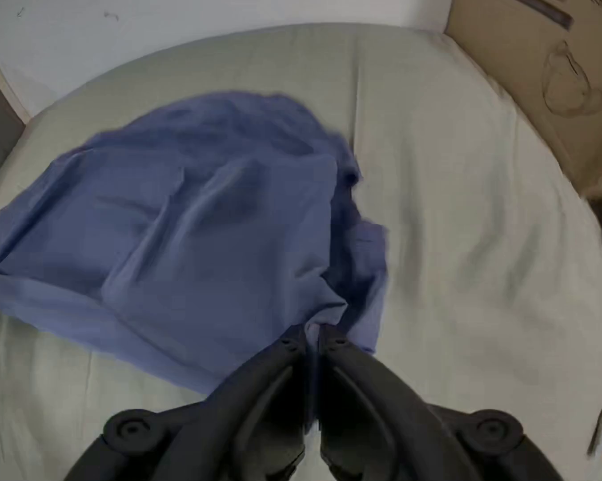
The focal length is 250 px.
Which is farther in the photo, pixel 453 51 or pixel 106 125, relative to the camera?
pixel 453 51

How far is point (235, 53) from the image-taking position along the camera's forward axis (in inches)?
15.76

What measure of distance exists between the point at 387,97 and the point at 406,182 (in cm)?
15.6

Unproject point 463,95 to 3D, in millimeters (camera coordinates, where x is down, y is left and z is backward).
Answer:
(-230, -258, -303)

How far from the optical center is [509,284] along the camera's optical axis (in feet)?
0.575

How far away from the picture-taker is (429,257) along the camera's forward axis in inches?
7.63

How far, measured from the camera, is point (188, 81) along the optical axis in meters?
0.362

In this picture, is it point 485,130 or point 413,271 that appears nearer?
point 413,271

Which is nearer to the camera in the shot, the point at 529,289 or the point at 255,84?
the point at 529,289

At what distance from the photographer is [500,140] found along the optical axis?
10.02 inches

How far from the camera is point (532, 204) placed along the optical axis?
8.21 inches

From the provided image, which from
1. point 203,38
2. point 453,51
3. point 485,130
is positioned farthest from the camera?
point 203,38

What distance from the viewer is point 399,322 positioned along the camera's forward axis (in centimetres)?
17.4

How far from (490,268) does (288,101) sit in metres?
0.301

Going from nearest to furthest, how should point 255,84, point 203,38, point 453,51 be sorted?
point 255,84 < point 453,51 < point 203,38

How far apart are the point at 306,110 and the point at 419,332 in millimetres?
271

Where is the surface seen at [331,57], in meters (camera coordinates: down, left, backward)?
(-0.319, -0.049, -0.362)

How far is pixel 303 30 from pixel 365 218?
0.519 metres

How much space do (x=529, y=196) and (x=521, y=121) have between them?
0.187m

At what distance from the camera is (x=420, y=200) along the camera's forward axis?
219 millimetres

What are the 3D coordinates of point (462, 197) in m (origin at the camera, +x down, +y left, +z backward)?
(-0.041, -0.162, -0.217)

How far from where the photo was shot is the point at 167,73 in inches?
15.64

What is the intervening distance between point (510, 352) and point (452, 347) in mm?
61
